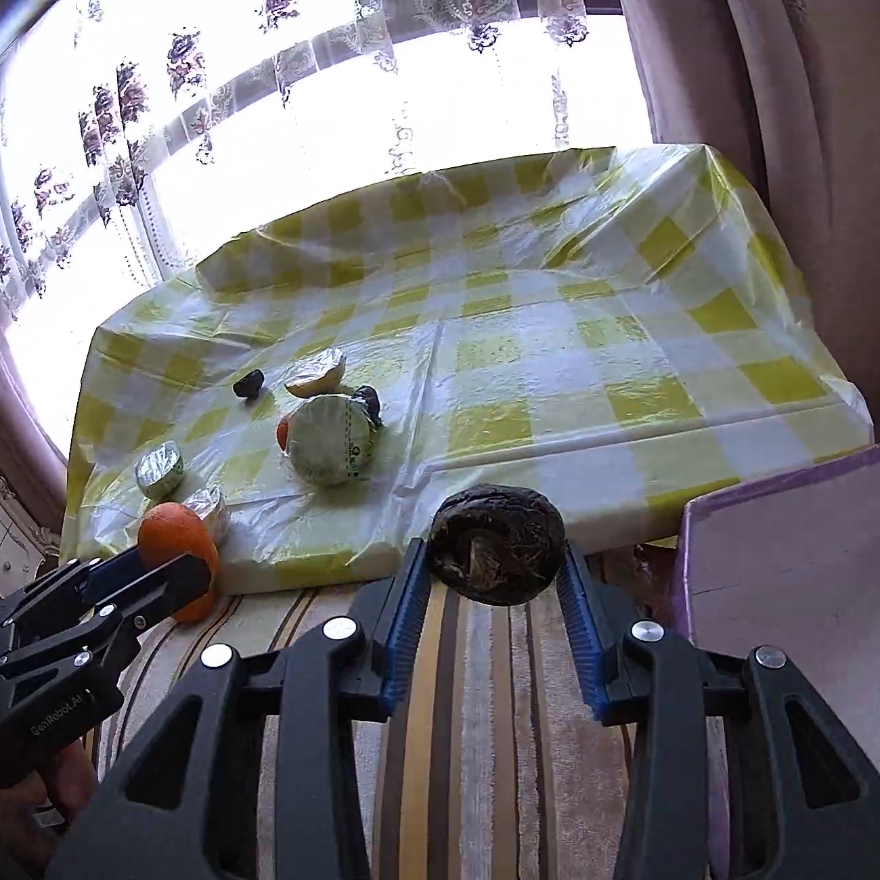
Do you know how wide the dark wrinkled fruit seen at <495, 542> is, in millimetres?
37 millimetres
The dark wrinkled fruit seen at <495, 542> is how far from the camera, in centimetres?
10.7 centimetres
